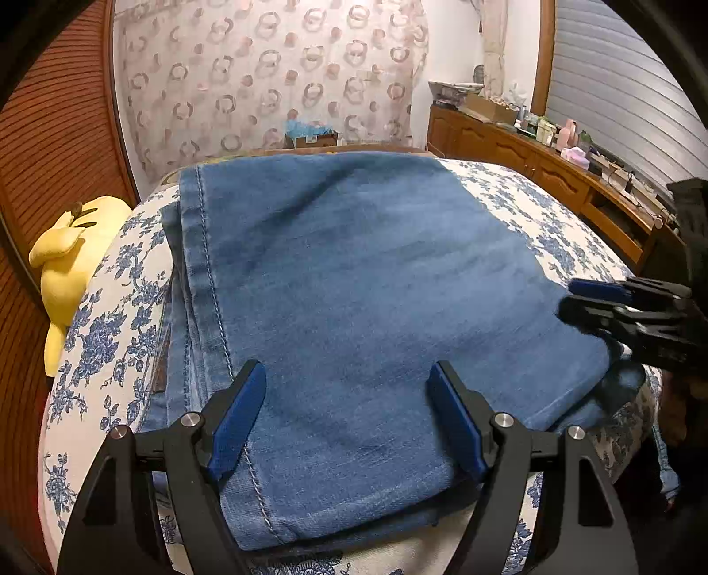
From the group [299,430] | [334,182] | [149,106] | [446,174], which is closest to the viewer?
[299,430]

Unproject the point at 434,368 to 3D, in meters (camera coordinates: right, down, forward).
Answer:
(0.036, 0.029, 0.107)

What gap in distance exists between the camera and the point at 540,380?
107mm

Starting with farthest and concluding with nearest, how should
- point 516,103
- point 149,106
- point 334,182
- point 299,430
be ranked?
point 516,103, point 149,106, point 334,182, point 299,430

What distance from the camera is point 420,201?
192mm

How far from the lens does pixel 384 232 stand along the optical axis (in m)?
0.168

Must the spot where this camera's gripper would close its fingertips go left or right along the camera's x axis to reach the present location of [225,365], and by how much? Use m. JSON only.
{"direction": "left", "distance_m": 0.054}

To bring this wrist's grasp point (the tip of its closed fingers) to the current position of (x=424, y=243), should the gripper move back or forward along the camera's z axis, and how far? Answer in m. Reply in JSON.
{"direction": "forward", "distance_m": 0.038}

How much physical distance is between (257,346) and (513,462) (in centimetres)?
10.8

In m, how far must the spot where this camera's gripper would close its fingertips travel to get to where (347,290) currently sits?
0.040

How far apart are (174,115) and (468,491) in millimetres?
2160

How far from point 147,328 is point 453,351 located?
0.189 m

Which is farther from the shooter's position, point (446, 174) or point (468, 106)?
point (468, 106)

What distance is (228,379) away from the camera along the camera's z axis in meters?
0.107

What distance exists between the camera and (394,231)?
17.0 centimetres

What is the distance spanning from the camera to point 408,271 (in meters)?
0.153

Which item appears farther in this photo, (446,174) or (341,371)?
(446,174)

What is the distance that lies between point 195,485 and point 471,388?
4.39 inches

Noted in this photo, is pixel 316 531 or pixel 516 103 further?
pixel 516 103

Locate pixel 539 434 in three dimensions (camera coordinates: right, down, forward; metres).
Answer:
(0.063, 0.045, 0.065)

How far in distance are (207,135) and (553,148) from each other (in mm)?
2280

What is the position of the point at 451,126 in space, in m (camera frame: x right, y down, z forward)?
(0.771, -1.275, 1.639)

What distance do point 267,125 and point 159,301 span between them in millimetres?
1921

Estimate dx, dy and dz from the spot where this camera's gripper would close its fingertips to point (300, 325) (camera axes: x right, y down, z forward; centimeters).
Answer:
(-2.2, -2.2, -0.4)

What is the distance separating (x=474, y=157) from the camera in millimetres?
1531

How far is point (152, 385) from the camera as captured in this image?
4.62 inches

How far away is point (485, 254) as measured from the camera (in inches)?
6.72
